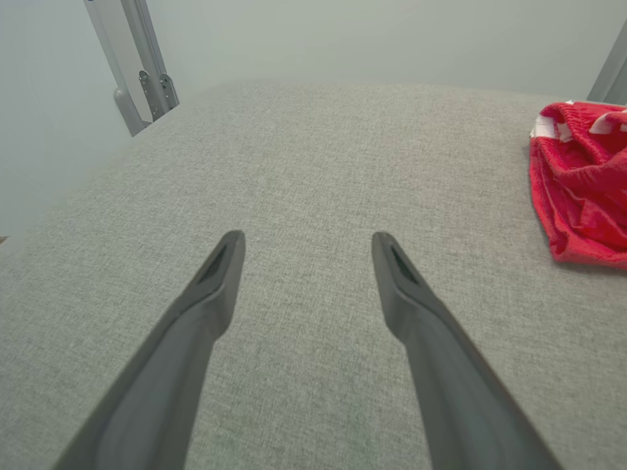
closer: the point at (169, 209) or the point at (363, 316): The point at (363, 316).
camera distance difference the point at (486, 68) vs the point at (346, 120): 31 cm.
distance the point at (169, 209) to the point at (405, 393): 19 cm.
the point at (39, 357) depth estimate: 16 cm.
range the point at (346, 120) to the point at (39, 357): 30 cm.
